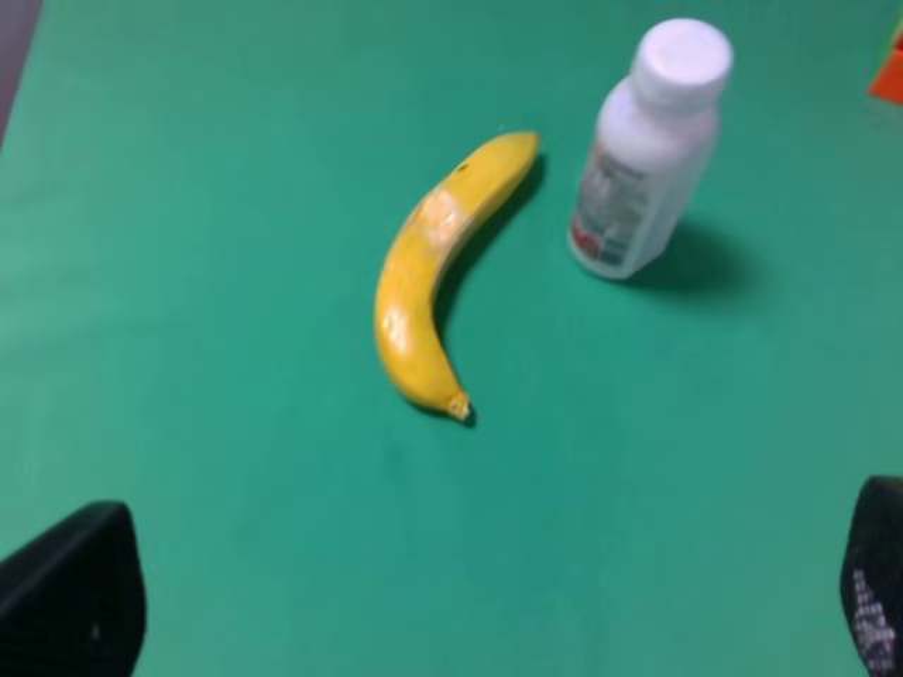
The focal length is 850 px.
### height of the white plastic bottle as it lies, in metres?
0.148

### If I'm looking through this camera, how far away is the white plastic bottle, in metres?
0.387

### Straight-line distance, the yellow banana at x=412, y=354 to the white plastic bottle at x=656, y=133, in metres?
0.157

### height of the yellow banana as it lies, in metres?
0.030

